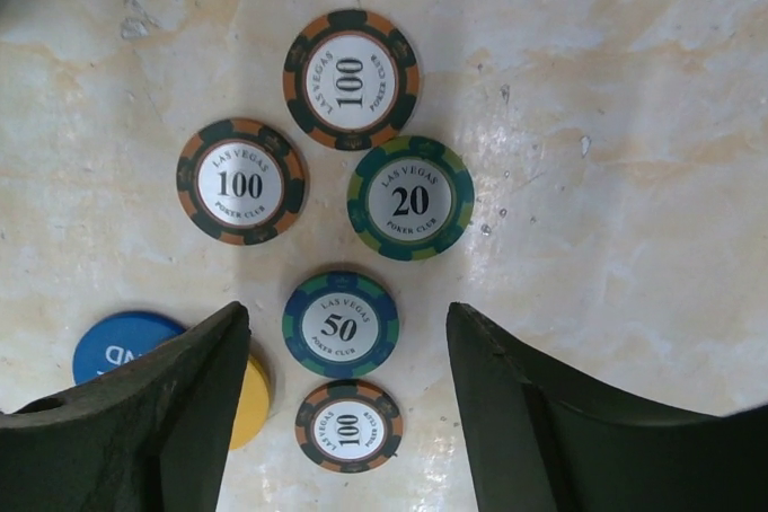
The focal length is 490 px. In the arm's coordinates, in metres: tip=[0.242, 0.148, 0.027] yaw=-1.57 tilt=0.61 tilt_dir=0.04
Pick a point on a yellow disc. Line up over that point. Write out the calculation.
Yellow disc: at (255, 393)
Where the gripper would land: (352, 294)
Offset right in the image: about -0.033 m
Offset up in the image: about -0.037 m
Image right, in the arm's axes = (cos(yaw), sin(yaw)) = (cos(-1.57), sin(-1.57)) = (0.001, -1.000)
Image up, in the arm's axes = (-sin(yaw), cos(yaw)) = (1.000, 0.001)
Move = offset right * image right + offset up * image up = -0.033 * (0.001, -1.000) + (-0.037) * (1.000, 0.001) = (-0.037, 0.033) m
Target = tip + move = (0.242, 0.148) + (-0.037, 0.033) = (0.205, 0.181) m
Length of the move = sqrt((-0.037)^2 + 0.033^2) = 0.050 m
Lined up before the move (within 0.02 m)? 0.050 >= 0.02, so no
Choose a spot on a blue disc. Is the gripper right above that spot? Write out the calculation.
Blue disc: at (125, 336)
Where the gripper would land: (352, 294)
Offset right in the image: about -0.078 m
Offset up in the image: about -0.017 m
Image right, in the arm's axes = (cos(yaw), sin(yaw)) = (cos(-1.57), sin(-1.57)) = (0.001, -1.000)
Image up, in the arm's axes = (-sin(yaw), cos(yaw)) = (1.000, 0.001)
Move = offset right * image right + offset up * image up = -0.078 * (0.001, -1.000) + (-0.017) * (1.000, 0.001) = (-0.017, 0.078) m
Target = tip + move = (0.242, 0.148) + (-0.017, 0.078) = (0.225, 0.226) m
Length of the move = sqrt((-0.017)^2 + 0.078^2) = 0.080 m
Lined up (within 0.02 m)? 0.080 >= 0.02, so no
